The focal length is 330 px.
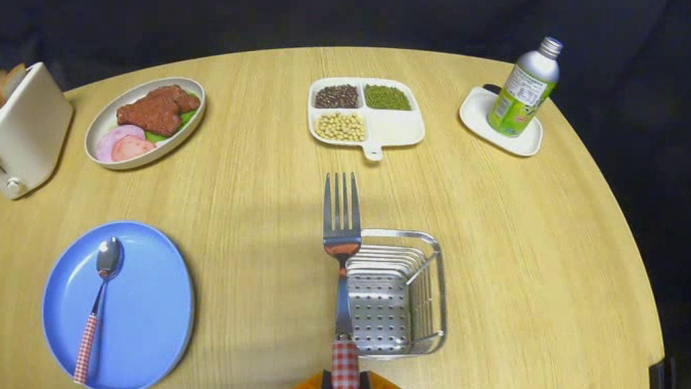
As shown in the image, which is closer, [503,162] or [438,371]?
[438,371]

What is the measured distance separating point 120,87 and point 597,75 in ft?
3.64

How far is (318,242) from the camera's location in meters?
0.34

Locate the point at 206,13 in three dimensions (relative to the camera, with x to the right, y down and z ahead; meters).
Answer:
(-0.274, -0.434, 0.544)

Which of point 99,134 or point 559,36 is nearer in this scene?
point 99,134

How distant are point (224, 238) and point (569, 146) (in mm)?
542

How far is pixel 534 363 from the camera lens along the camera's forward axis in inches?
10.43

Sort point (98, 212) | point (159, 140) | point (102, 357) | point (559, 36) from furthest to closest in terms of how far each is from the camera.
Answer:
1. point (559, 36)
2. point (159, 140)
3. point (98, 212)
4. point (102, 357)

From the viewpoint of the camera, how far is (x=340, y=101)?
46.1cm

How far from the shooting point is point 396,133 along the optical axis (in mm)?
425

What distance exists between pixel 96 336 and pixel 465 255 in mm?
414

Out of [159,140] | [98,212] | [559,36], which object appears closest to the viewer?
[98,212]

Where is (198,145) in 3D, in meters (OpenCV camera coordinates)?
(-0.195, -0.080, 0.418)

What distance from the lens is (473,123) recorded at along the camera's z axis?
0.46 metres

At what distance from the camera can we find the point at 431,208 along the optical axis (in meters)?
0.37

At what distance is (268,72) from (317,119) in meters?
0.19

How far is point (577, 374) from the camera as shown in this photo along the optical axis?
0.25 meters

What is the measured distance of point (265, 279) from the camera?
0.31m

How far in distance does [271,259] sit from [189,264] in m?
0.09

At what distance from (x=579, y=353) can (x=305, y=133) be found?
462 mm

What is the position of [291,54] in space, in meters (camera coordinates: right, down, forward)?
(-0.098, -0.303, 0.573)

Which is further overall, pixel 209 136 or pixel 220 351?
pixel 209 136

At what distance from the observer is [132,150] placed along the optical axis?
392 mm
